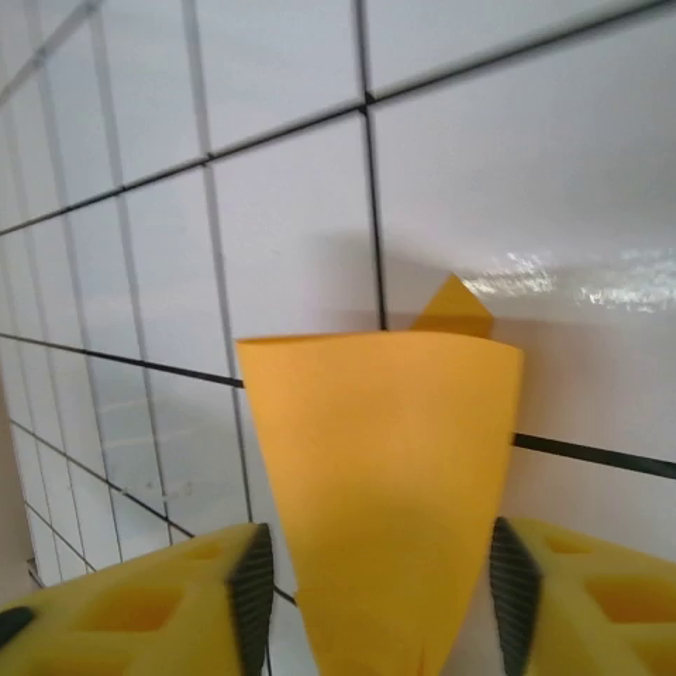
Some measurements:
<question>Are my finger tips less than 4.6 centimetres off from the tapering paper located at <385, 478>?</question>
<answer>Nope.</answer>
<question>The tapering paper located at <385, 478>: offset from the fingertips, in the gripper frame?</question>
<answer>Right 0.2 centimetres, then down 3.6 centimetres, then forward 6.1 centimetres.</answer>
